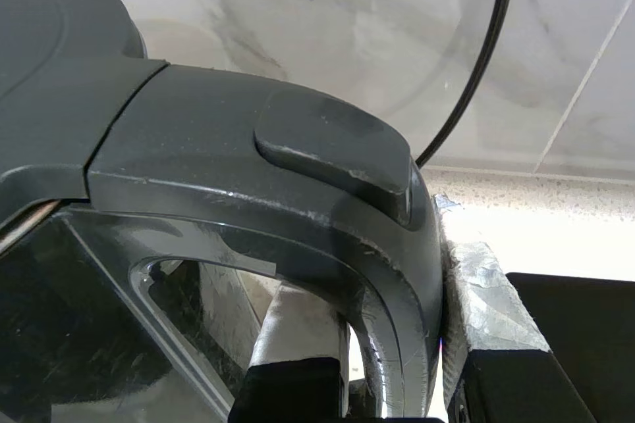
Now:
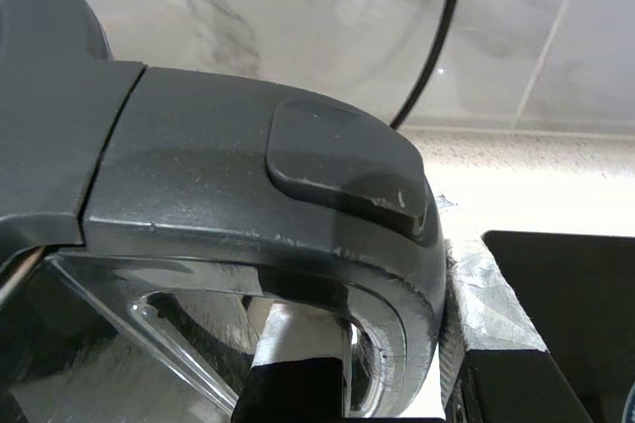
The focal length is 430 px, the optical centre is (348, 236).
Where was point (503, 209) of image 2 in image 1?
[526, 252]
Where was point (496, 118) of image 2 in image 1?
[519, 161]
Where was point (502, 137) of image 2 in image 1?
[524, 179]
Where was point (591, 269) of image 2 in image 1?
[612, 316]
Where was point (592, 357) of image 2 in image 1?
[615, 406]
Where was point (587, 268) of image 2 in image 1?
[608, 315]
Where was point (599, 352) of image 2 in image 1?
[621, 401]
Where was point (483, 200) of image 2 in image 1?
[506, 242]
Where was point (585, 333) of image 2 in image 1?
[607, 382]
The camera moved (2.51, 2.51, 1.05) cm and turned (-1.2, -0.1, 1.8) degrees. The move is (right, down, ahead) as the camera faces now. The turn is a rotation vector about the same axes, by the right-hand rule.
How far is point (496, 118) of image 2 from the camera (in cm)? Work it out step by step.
Same point in image 1: (519, 161)
Lens distortion: small
Corrected for the turn = (519, 161) rotated by (1.2, 0.1, -1.8) degrees = (518, 146)
Shift in y = 146 − 118 = 28 px
Pixels from centre = 146 − 236 = -90 px
Depth = (focal length × move down − pixels from centre × move ahead) ÷ shift = (430 × 2.51 − (-90) × 1.05) ÷ 28 = (1079.3 − (-94.5)) ÷ 28 = 1173.8 ÷ 28 = 41.9 cm
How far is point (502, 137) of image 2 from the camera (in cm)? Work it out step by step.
Same point in image 1: (524, 179)
Lens distortion: small
Corrected for the turn = (524, 179) rotated by (1.2, 0.1, -1.8) degrees = (523, 164)
Shift in y = 164 − 137 = 27 px
Pixels from centre = 164 − 236 = -72 px
Depth = (focal length × move down − pixels from centre × move ahead) ÷ shift = (430 × 2.51 − (-72) × 1.05) ÷ 27 = (1079.3 − (-75.6)) ÷ 27 = 1154.9 ÷ 27 = 42.8 cm
